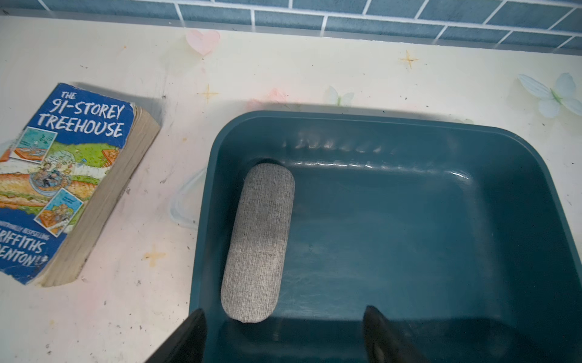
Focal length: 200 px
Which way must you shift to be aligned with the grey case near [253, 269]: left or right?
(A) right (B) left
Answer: (B) left
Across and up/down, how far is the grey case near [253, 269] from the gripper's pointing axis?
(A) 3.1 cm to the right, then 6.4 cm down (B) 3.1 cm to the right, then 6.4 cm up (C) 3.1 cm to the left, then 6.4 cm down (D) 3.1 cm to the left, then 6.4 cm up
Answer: (C) 3.1 cm to the left, then 6.4 cm down
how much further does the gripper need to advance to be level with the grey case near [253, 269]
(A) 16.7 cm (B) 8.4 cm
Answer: (B) 8.4 cm
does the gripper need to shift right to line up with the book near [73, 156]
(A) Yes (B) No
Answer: (B) No
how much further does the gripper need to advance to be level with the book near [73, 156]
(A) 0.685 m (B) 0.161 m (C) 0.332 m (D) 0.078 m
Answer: (B) 0.161 m
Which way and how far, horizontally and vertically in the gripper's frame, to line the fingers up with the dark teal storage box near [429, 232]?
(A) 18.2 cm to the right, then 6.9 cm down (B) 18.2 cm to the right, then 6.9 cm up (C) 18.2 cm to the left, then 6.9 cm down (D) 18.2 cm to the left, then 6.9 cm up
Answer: (A) 18.2 cm to the right, then 6.9 cm down
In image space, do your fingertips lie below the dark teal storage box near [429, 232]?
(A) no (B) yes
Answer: (B) yes
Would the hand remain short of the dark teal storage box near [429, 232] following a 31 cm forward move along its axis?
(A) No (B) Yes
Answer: (A) No
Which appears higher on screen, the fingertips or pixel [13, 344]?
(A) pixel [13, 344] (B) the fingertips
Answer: (B) the fingertips
